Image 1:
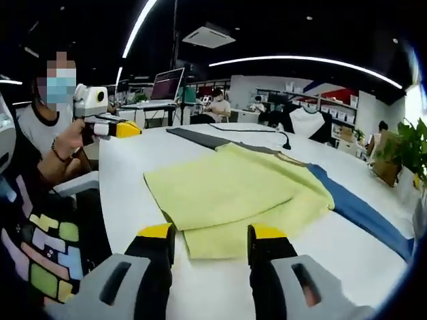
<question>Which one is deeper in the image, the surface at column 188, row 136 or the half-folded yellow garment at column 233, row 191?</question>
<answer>surface at column 188, row 136</answer>
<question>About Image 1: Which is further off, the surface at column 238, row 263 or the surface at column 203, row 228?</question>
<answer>surface at column 203, row 228</answer>
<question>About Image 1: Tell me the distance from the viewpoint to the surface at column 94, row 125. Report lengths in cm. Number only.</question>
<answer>20.1</answer>
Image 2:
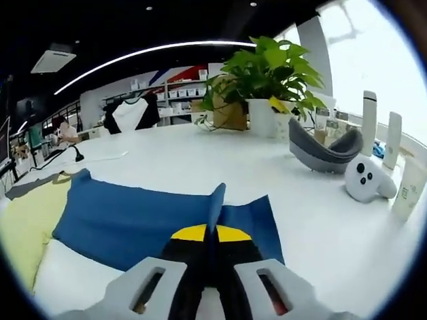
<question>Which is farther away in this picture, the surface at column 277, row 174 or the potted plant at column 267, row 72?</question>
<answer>potted plant at column 267, row 72</answer>
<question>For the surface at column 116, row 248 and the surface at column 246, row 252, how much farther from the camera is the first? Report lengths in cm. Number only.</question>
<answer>2.3</answer>
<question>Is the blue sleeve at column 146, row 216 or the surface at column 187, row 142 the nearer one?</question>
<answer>blue sleeve at column 146, row 216</answer>
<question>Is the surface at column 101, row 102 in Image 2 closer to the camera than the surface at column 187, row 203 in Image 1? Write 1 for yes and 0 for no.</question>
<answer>0</answer>
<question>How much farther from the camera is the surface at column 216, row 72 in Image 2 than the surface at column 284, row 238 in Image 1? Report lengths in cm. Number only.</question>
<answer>430.4</answer>
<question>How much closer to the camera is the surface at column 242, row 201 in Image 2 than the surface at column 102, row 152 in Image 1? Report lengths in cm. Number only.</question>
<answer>17.0</answer>
